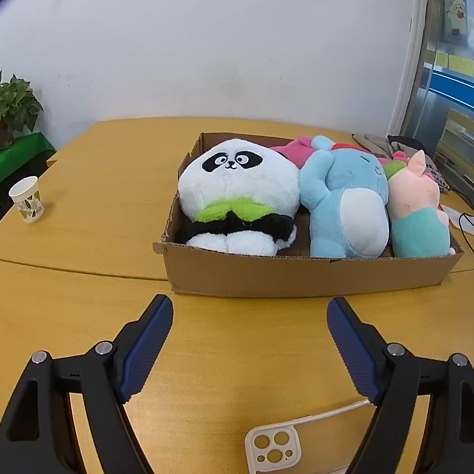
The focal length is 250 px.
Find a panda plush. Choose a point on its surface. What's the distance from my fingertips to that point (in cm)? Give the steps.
Where the fingertips would meet: pixel (247, 295), depth ≈ 13.1 cm
Panda plush: pixel (239, 191), depth ≈ 27.2 cm
Forward = object depth - fingertip depth = 27.2 - 13.1 = 14.1 cm
Right of the fingertips ≈ -0.9 cm
Down from the fingertips ≈ -7.9 cm
Distance = √(forward² + right² + down²) = √(14.1² + (-0.9)² + (-7.9)²) = 16.2 cm
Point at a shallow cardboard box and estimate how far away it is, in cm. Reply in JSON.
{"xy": [195, 271], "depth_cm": 24.5}
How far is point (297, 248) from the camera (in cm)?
35.4
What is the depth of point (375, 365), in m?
0.066
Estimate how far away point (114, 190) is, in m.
0.432
